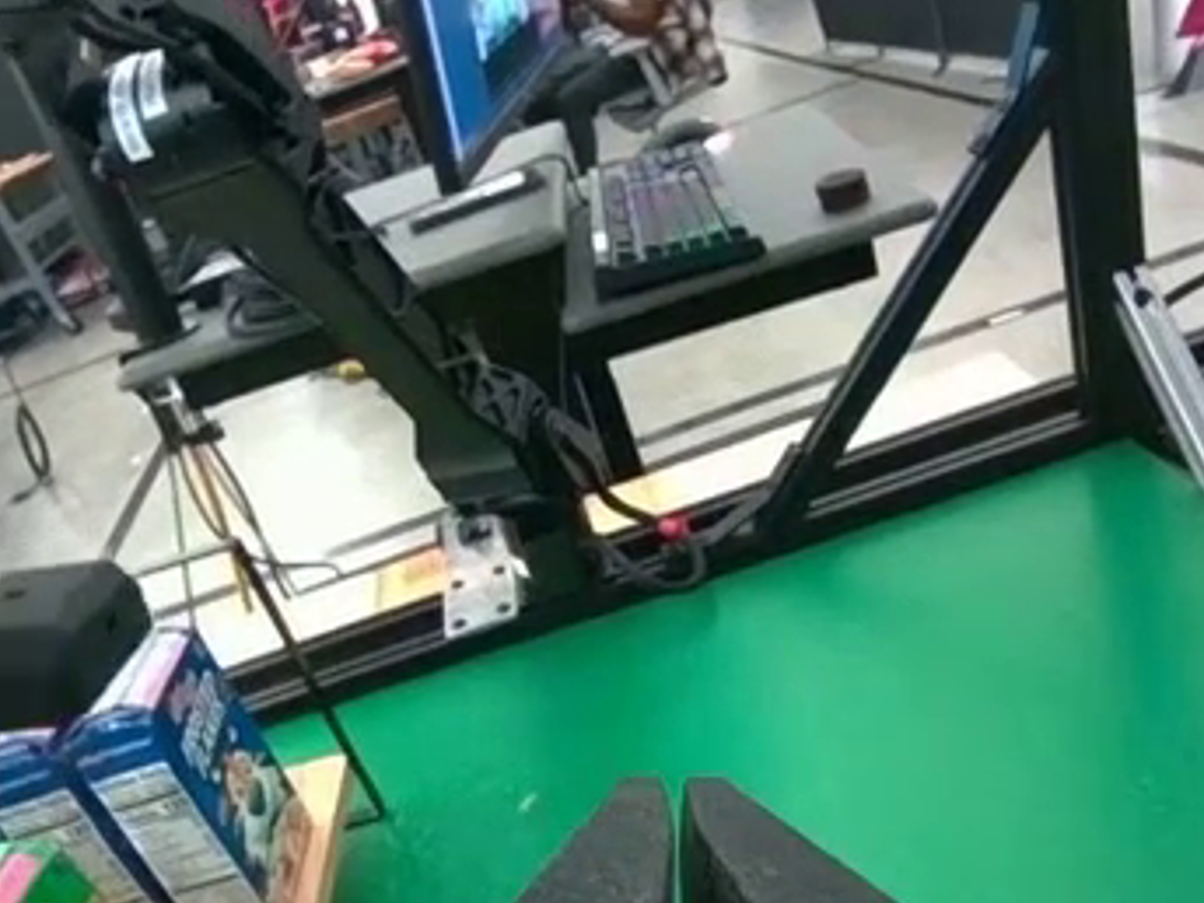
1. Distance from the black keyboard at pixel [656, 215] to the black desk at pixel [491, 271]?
8.4 in
